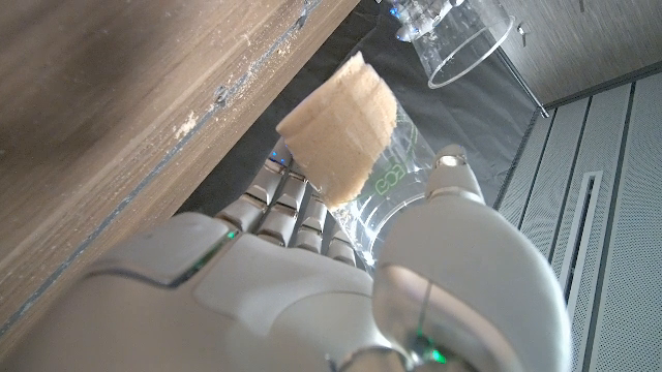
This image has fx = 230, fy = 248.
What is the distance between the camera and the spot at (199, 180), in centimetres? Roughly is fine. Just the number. 47
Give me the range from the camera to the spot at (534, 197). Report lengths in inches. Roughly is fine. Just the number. 67
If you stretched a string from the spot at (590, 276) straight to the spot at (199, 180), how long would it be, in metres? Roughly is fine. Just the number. 1.88
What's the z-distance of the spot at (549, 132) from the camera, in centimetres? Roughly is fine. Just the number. 195
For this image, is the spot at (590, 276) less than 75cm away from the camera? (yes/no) no
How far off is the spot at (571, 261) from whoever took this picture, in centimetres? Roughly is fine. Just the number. 133
